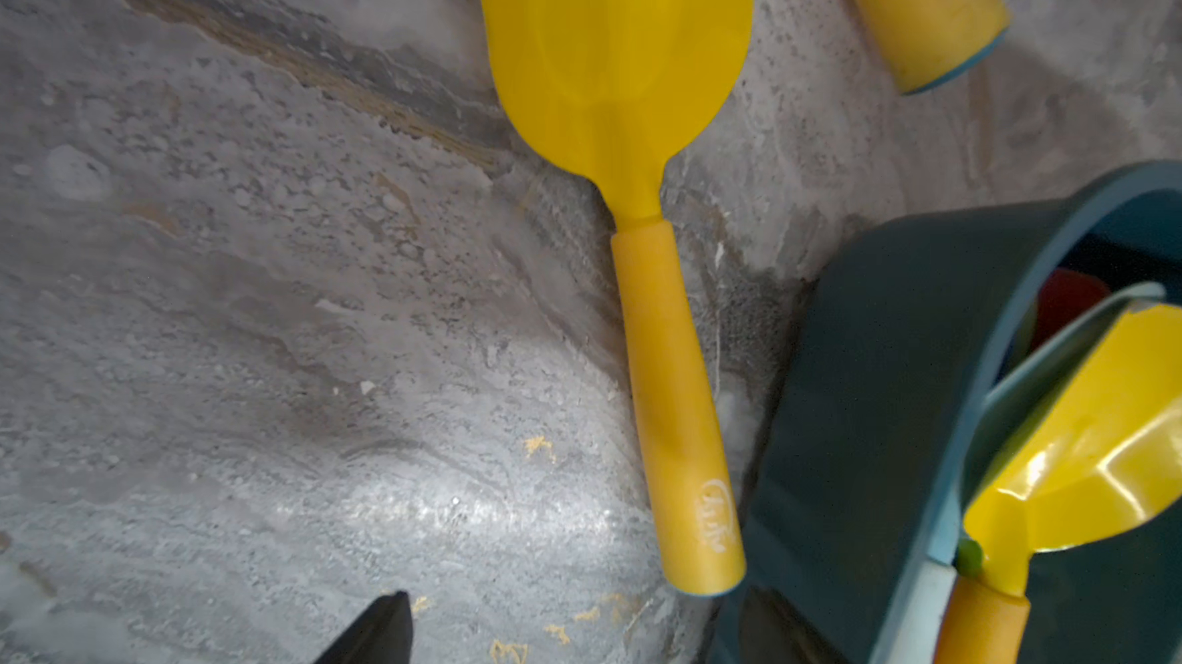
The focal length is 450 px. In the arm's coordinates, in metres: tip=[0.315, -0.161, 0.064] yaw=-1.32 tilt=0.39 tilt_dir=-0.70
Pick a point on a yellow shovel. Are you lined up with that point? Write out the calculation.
Yellow shovel: at (616, 25)
Where the gripper would land: (525, 487)
Gap right in the image ≈ 0.021 m
Gap up in the image ≈ 0.115 m
Image right, in the arm's axes = (cos(yaw), sin(yaw)) = (cos(-1.32), sin(-1.32)) = (0.248, -0.969)
Image up, in the arm's axes = (-sin(yaw), cos(yaw)) = (0.969, 0.248)
Move = gap right * image right + gap up * image up = 0.021 * (0.248, -0.969) + 0.115 * (0.969, 0.248) = (0.117, 0.008) m
Goal = tip + move = (0.315, -0.161) + (0.117, 0.008) = (0.432, -0.153) m
Length of the move = sqrt(0.117^2 + 0.008^2) = 0.117 m
Lined up (within 0.02 m)? 0.117 >= 0.02, so no
